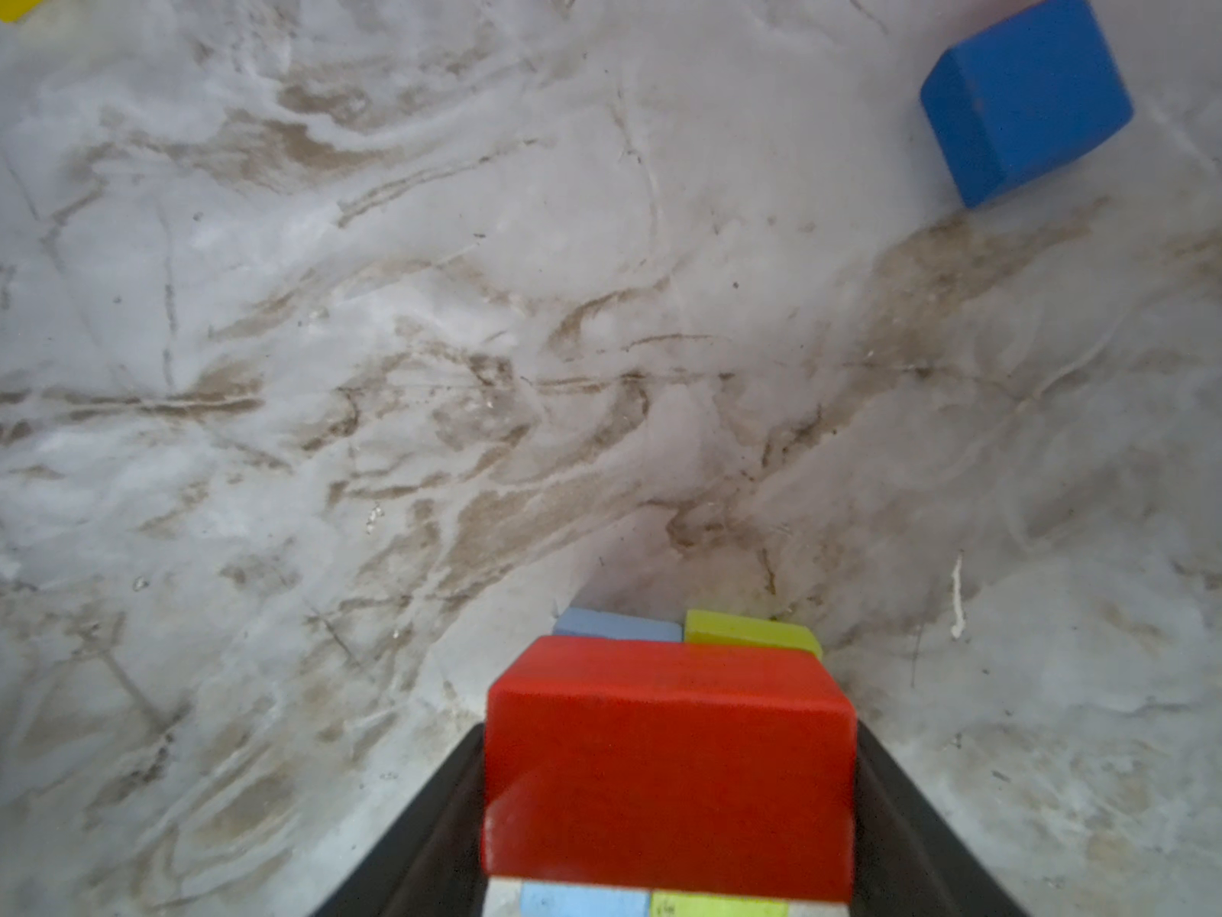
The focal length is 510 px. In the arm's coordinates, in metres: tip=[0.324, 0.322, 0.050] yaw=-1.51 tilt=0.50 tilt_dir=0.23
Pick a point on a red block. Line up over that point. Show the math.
Red block: at (670, 759)
Where the gripper would land: (661, 747)
Error right in the picture ≈ 0.003 m
Error up in the picture ≈ 0.005 m (as if seen from straight overhead; perspective puts the point's pixel below the landing spot)
Picture right, in the arm's axes = (cos(yaw), sin(yaw)) = (cos(-1.51), sin(-1.51)) = (0.061, -0.998)
Picture up, in the arm's axes = (-sin(yaw), cos(yaw)) = (0.998, 0.061)
Move = error right * picture right + error up * picture up = 0.003 * (0.061, -0.998) + 0.005 * (0.998, 0.061) = (0.005, -0.003) m
Target = tip + move = (0.324, 0.322) + (0.005, -0.003) = (0.329, 0.319) m
Length of the move = sqrt(0.005^2 + (-0.003)^2) = 0.006 m
Lined up before moving (within 0.02 m)? 0.006 < 0.02, so yes
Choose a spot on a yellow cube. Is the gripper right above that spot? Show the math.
Yellow cube: at (706, 625)
Where the gripper would land: (661, 747)
Error right in the picture ≈ 0.008 m
Error up in the picture ≈ 0.015 m
Picture right, in the arm's axes = (cos(yaw), sin(yaw)) = (cos(-1.51), sin(-1.51)) = (0.061, -0.998)
Picture up, in the arm's axes = (-sin(yaw), cos(yaw)) = (0.998, 0.061)
Move = error right * picture right + error up * picture up = 0.008 * (0.061, -0.998) + 0.015 * (0.998, 0.061) = (0.015, -0.007) m
Target = tip + move = (0.324, 0.322) + (0.015, -0.007) = (0.339, 0.315) m
Length of the move = sqrt(0.015^2 + (-0.007)^2) = 0.017 m
Lined up (within 0.02 m)? 0.017 < 0.02, so yes
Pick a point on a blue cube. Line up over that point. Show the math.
Blue cube: at (1026, 100)
Where the gripper would land: (661, 747)
Error right in the picture ≈ 0.076 m
Error up in the picture ≈ 0.121 m
Picture right, in the arm's axes = (cos(yaw), sin(yaw)) = (cos(-1.51), sin(-1.51)) = (0.061, -0.998)
Picture up, in the arm's axes = (-sin(yaw), cos(yaw)) = (0.998, 0.061)
Move = error right * picture right + error up * picture up = 0.076 * (0.061, -0.998) + 0.121 * (0.998, 0.061) = (0.125, -0.068) m
Target = tip + move = (0.324, 0.322) + (0.125, -0.068) = (0.449, 0.254) m
Length of the move = sqrt(0.125^2 + (-0.068)^2) = 0.142 m
Lined up before moving (within 0.02 m)? 0.142 >= 0.02, so no
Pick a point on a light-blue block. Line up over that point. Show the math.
Light-blue block: at (579, 622)
Where the gripper would land: (661, 747)
Error right in the picture ≈ -0.021 m
Error up in the picture ≈ 0.014 m
Picture right, in the arm's axes = (cos(yaw), sin(yaw)) = (cos(-1.51), sin(-1.51)) = (0.061, -0.998)
Picture up, in the arm's axes = (-sin(yaw), cos(yaw)) = (0.998, 0.061)
Move = error right * picture right + error up * picture up = -0.021 * (0.061, -0.998) + 0.014 * (0.998, 0.061) = (0.013, 0.022) m
Target = tip + move = (0.324, 0.322) + (0.013, 0.022) = (0.337, 0.344) m
Length of the move = sqrt(0.013^2 + 0.022^2) = 0.026 m
Lined up before moving (within 0.02 m)? 0.026 >= 0.02, so no
